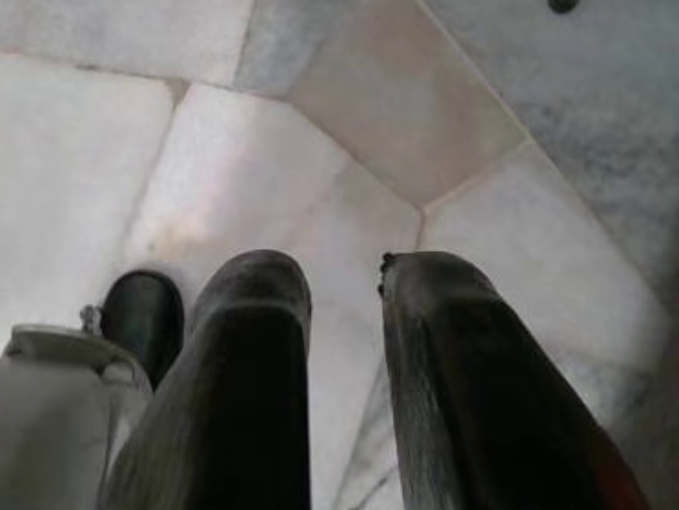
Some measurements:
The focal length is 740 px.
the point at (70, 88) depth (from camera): 0.614 metres
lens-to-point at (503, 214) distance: 0.674 metres
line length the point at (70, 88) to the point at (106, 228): 0.125 metres
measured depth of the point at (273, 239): 0.649 metres
